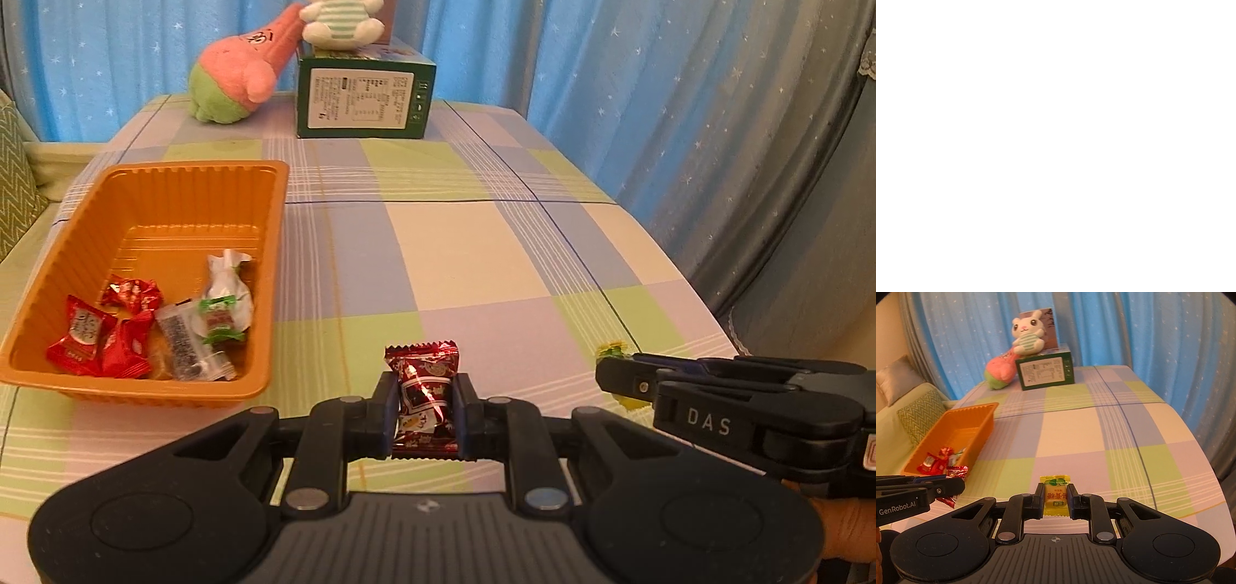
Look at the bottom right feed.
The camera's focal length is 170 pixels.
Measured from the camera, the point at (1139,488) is 10.3 inches away.
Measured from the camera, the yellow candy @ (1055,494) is 5.4 inches away.
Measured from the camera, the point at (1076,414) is 17.6 inches away.
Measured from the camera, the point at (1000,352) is 34.5 inches away.
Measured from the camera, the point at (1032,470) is 13.1 inches away.
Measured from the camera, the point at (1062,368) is 22.1 inches away.
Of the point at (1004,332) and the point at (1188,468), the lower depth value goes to the point at (1188,468).
